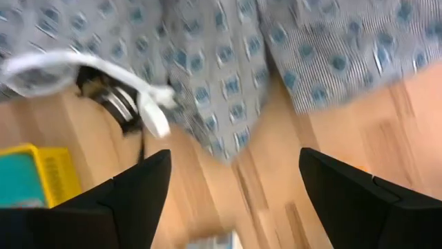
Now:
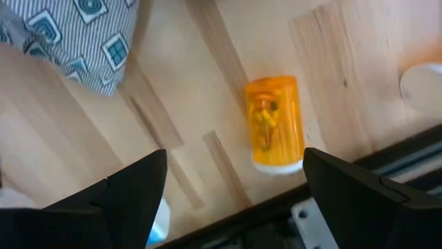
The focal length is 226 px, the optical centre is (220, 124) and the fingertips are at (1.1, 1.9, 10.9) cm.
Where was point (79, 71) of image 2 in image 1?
[216, 148]
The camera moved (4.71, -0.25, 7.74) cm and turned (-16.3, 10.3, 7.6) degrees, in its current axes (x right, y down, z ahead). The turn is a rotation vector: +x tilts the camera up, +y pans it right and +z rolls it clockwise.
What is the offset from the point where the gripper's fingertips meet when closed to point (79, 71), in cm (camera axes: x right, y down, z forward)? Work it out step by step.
Same point in image 1: (216, 148)
Lens distortion: small
Without the rotation = (216, 148) rotated by (16.3, -10.3, -7.6) degrees = (173, 86)
Parallax in x = 173 − 79 = 94 px
Pixels from centre = 173 − 220 = -47 px
Depth = (focal length × move right − pixels from centre × move ahead) ÷ parallax = (226 × 4.71 − (-47) × 7.74) ÷ 94 = (1064.46 − (-363.78)) ÷ 94 = 1428.24 ÷ 94 = 15.2 cm
Right of the camera ≈ -9.7 cm
Down from the camera ≈ -3.6 cm
Offset = (right, down, depth) − fingertips = (-9.7, -3.6, 15.2) − (1.1, 1.9, 10.9) = (-10.8, -5.5, 4.3) cm
Would closing now pinch that exact spot? no
